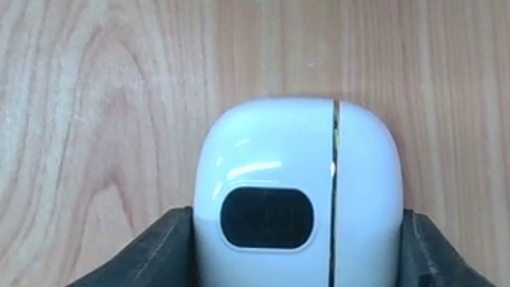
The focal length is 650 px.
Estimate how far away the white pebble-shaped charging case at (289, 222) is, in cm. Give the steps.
Actual size: about 4.2 cm
Edge pixels: (194, 222), (399, 222)
Apparent size = 399 - 194 = 205 px
Distance = focal length * actual size / apparent size = 650 * 4.2 / 205 = 13.3 cm
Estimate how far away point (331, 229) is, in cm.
12.9
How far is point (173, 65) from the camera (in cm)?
15.9
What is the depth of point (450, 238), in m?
0.155
